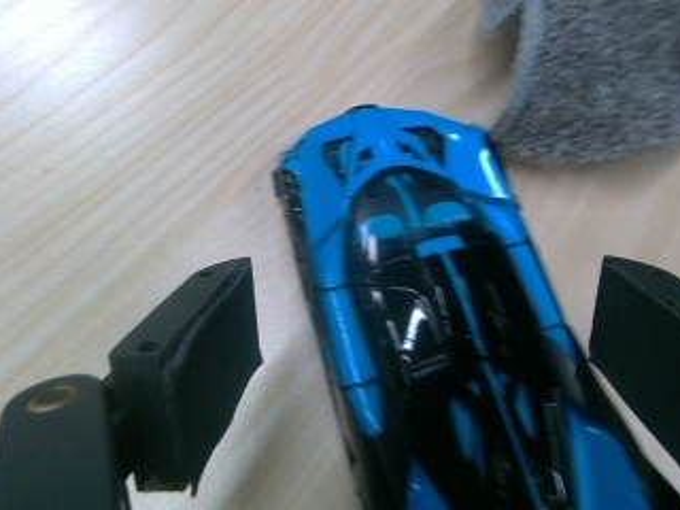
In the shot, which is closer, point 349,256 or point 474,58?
point 349,256

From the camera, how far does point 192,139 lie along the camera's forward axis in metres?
0.162

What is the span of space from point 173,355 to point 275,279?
0.078 meters

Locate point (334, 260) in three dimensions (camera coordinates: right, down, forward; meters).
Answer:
(-0.001, 0.001, 0.119)

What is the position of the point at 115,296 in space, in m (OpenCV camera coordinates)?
(-0.064, 0.012, 0.139)

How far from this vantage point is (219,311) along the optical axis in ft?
0.253

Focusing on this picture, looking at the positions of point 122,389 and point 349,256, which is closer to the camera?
point 122,389

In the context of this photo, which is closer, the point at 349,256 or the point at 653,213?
the point at 349,256

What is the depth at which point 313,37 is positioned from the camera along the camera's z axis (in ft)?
0.607

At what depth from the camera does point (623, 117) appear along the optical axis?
5.94 inches

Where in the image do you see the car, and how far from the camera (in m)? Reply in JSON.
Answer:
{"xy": [428, 319], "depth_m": 0.109}

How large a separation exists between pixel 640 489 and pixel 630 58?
0.136 m

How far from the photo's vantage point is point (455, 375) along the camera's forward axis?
0.104 metres

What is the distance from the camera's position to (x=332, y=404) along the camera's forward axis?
0.421 feet

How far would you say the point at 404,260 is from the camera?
4.58 inches

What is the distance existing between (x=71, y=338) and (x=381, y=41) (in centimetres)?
15.2

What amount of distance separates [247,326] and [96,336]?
0.224ft

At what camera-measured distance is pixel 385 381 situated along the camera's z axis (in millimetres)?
105
